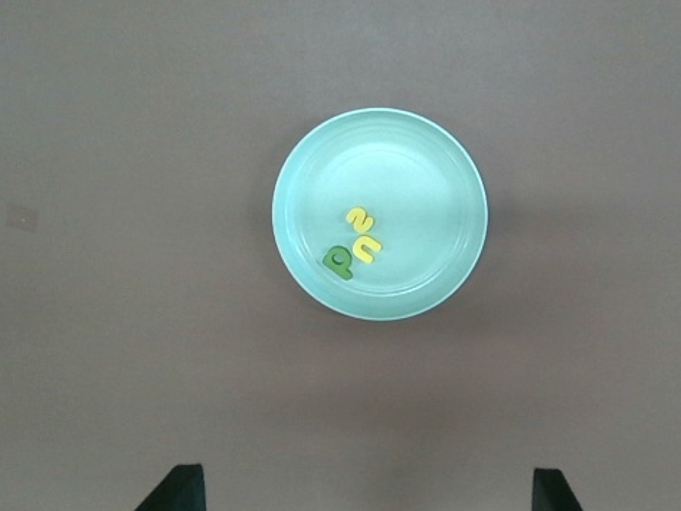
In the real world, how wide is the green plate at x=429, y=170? Probably around 197 mm.
